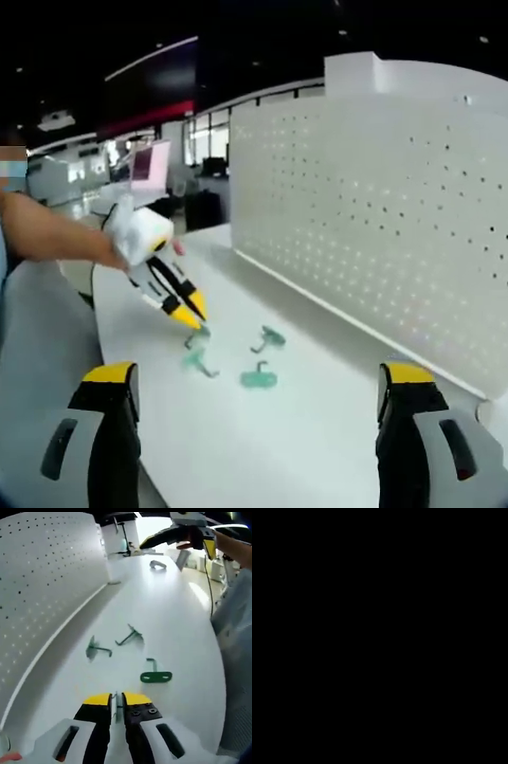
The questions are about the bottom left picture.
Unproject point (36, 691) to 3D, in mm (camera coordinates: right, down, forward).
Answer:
(-171, 104, 144)

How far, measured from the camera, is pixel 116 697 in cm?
13.9

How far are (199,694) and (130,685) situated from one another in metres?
0.105

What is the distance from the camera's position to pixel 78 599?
1.040 feet

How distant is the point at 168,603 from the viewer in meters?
0.290

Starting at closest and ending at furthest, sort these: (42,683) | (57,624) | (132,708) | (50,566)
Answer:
(132,708) → (42,683) → (50,566) → (57,624)

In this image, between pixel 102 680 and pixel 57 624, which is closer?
pixel 102 680

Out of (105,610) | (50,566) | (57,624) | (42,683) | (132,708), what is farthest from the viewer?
(105,610)

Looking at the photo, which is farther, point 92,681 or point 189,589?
point 189,589

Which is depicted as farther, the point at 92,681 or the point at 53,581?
the point at 53,581

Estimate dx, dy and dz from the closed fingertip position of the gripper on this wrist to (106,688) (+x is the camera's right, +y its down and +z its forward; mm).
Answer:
(-13, 20, 29)

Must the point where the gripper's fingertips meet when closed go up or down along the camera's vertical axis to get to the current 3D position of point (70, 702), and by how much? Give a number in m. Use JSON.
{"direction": "down", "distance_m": 0.046}

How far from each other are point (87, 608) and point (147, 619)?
19.3cm

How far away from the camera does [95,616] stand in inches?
11.24

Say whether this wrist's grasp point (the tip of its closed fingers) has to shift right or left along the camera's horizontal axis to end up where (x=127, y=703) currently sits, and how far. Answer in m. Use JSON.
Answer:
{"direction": "right", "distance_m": 0.017}

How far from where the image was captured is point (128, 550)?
1663 mm

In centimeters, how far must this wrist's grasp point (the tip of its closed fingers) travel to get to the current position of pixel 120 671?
4.6

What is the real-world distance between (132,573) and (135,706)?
2.114 ft

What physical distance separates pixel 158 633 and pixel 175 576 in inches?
17.56

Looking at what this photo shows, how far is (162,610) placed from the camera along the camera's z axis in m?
0.268

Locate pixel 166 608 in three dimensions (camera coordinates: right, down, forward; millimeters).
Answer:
(107, -78, 274)

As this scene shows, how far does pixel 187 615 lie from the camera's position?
0.244 metres

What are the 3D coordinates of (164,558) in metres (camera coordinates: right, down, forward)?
(0.531, -1.018, 1.108)

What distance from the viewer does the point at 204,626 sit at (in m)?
0.213

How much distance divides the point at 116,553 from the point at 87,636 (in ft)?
6.841

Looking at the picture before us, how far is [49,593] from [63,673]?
0.191 m

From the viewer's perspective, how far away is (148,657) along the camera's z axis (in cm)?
18.0
